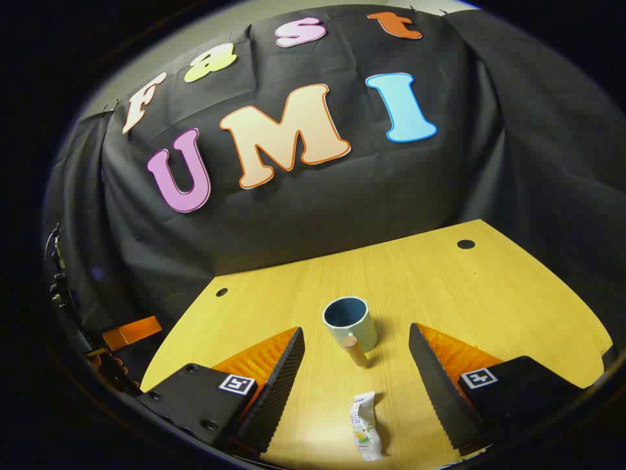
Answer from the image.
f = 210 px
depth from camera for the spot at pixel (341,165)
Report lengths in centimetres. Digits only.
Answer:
66.9
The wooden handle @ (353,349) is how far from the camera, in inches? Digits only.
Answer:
10.3
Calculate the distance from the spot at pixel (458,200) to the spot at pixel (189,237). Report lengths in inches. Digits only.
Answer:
42.4
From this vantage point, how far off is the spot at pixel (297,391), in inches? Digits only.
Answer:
11.2
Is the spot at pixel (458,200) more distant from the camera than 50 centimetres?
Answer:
Yes
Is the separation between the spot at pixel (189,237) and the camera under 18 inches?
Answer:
No
